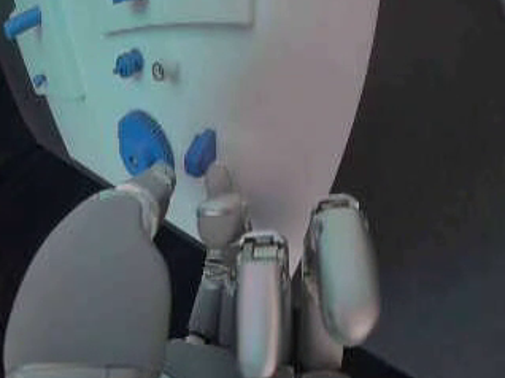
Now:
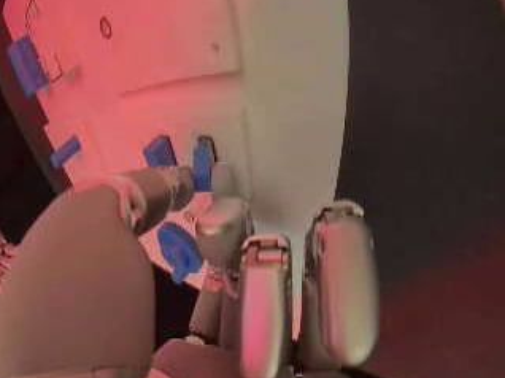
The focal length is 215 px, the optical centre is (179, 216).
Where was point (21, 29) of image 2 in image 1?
out of view
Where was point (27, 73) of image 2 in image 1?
out of view
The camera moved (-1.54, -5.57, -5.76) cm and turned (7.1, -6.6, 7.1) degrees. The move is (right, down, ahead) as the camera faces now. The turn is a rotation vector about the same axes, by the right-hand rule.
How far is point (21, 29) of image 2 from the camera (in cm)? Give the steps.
In image 1: out of view, so can't triangulate
Depth by eye: about 19.8 cm
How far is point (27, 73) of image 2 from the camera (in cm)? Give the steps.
In image 1: out of view, so can't triangulate
Depth by eye: about 20.9 cm
